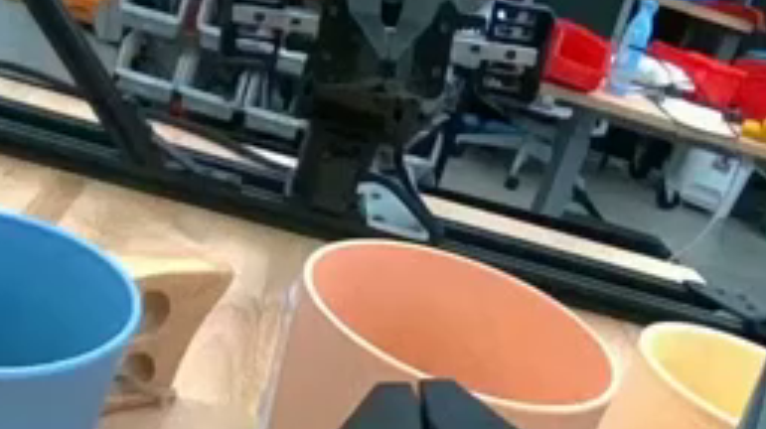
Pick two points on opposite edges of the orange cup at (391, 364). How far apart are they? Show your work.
Actual size ≈ 8.0 cm
Opposite edges: (272, 389), (585, 325)
Size in the image = √((585 - 272)² + (389 - 325)²) = 319 px
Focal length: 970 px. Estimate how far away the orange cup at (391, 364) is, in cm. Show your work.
Distance from the camera = focal length × actual size / size in the image = 970 × 8.0 / 319 = 24.3 cm
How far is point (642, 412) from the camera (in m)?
0.335
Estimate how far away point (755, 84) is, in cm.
249.1
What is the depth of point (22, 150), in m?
0.705
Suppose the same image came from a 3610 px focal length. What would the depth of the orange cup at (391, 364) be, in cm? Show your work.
Distance from the camera = focal length × actual size / size in the image = 3610 × 8.0 / 319 = 90.5 cm
